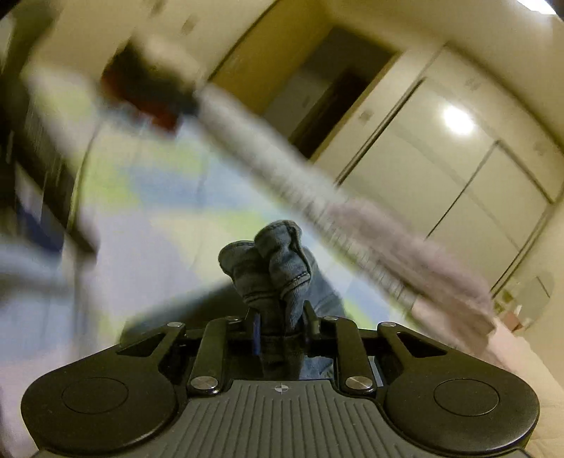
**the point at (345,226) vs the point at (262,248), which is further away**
the point at (345,226)

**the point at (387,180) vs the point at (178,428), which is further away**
the point at (387,180)

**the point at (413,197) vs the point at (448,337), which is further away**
the point at (413,197)

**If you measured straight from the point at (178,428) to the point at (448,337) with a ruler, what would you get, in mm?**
889 mm

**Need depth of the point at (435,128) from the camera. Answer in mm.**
1799 mm

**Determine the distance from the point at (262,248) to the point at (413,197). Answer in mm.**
2140 mm

